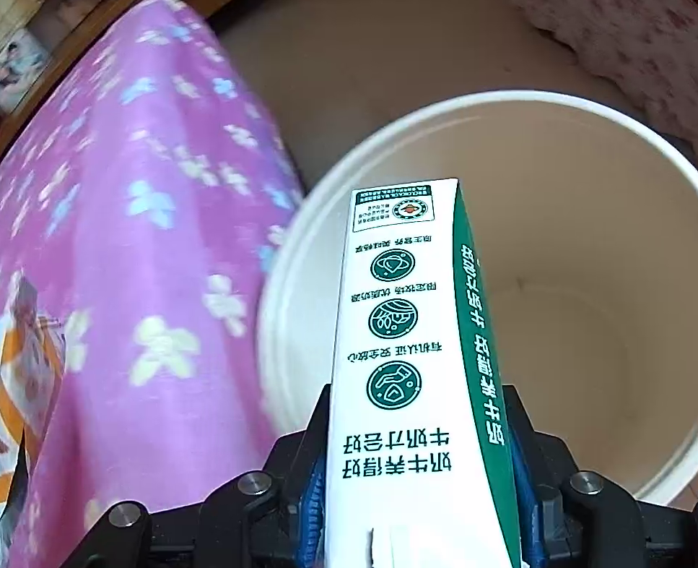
| Distance (the milk carton near column 413, row 388, pixel column 580, row 75) | 779 mm. |
| shallower of pixel column 455, row 196 and pixel column 117, row 170 | Pixel column 455, row 196. |
| the milk carton near column 413, row 388 range from camera | 90 mm. |
| pixel column 572, row 6 vs pixel column 179, row 283 farther | Pixel column 572, row 6. |
| distance between the white bucket near column 661, row 279 and pixel column 455, row 196 | 212 mm. |
| pixel column 580, row 75-the white bucket near column 661, row 279 closer to camera | The white bucket near column 661, row 279. |
| camera-to-pixel column 193, row 412 distance | 171 mm. |
